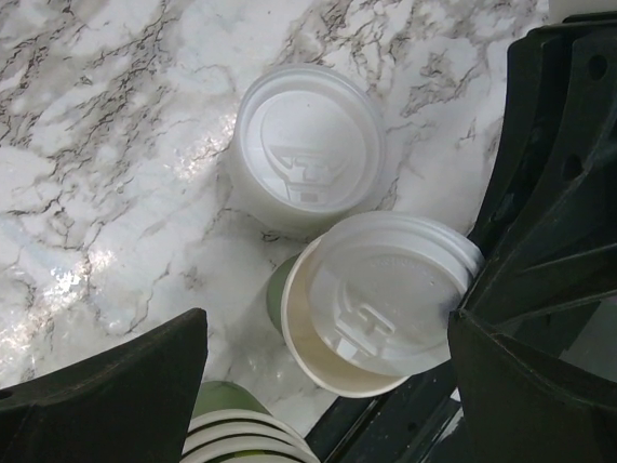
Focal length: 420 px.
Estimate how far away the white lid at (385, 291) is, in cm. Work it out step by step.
Actual size ≈ 7.7 cm
Endpoints: (359, 367), (412, 216)
Apparent size = √((412 - 359)² + (367 - 216)²) = 160 px
Depth = focal length · actual size / apparent size = 420 · 7.7 / 160 = 20.2 cm
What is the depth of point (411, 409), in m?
0.356
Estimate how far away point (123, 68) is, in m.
0.272
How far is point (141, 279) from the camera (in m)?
0.278
